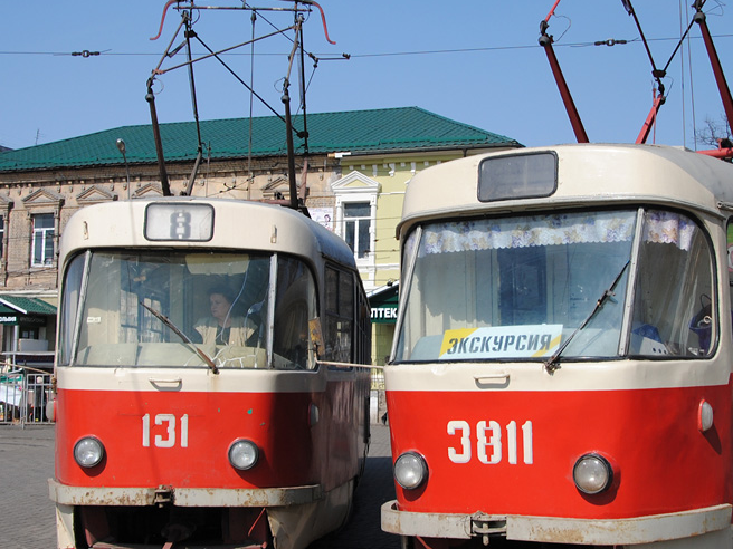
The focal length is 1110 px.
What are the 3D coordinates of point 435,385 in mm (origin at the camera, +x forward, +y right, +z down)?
(6239, 386, 623)

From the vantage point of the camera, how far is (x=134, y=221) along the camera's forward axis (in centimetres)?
814

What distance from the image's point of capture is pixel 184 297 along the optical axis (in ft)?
26.6

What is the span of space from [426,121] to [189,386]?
3129 cm

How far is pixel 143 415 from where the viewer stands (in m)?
7.75

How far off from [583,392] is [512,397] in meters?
0.41

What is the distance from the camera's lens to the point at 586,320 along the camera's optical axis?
5.98 m

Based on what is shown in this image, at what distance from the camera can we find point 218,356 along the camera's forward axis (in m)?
7.94

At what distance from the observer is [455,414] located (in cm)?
615

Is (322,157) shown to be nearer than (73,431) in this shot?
No

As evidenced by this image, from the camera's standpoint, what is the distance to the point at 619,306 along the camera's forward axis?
5.92 m

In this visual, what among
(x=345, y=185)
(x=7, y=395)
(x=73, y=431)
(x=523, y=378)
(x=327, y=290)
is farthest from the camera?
(x=345, y=185)

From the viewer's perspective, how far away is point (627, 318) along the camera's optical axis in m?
5.87

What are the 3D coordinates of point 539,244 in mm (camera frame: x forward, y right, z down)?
(6278, 977, -168)

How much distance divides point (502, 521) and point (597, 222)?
5.65 feet

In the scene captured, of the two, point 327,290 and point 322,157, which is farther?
point 322,157

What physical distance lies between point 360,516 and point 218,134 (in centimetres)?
3048

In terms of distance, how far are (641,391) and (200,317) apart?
3512mm

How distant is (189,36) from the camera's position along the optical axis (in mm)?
12002

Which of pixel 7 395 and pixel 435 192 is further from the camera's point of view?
pixel 7 395

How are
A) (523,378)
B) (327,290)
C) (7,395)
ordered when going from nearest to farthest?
(523,378) < (327,290) < (7,395)

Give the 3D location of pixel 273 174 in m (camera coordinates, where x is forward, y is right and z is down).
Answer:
(37.63, -3.14, -3.37)

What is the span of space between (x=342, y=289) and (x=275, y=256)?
1.88 metres
